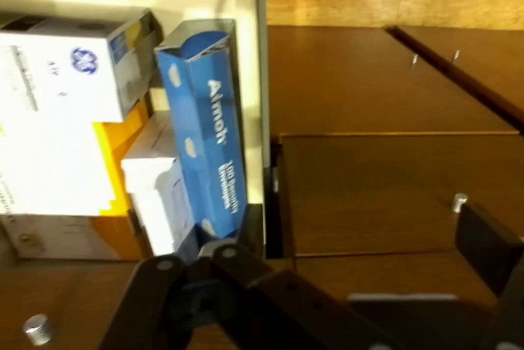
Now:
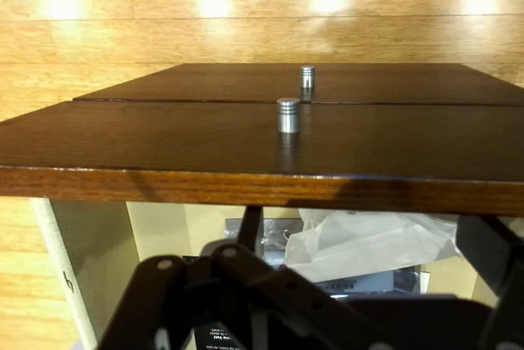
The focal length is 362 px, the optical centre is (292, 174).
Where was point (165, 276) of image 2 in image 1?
on the gripper
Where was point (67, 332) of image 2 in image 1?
out of view
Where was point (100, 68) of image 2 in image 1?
out of view
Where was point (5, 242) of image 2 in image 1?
out of view
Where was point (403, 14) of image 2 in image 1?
out of view
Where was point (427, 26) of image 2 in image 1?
out of view
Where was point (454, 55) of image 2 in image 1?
out of view
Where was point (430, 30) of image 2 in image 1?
out of view
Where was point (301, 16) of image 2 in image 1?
out of view
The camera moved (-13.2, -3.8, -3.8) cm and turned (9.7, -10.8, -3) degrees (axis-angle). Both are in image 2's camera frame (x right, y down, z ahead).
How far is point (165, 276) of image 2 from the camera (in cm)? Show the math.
Same point in image 1: it moves with the camera, so can't triangulate
Estimated depth ≈ 10.3 cm
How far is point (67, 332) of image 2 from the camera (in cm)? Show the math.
Same point in image 1: out of view, so can't triangulate
Estimated depth ≈ 185.4 cm
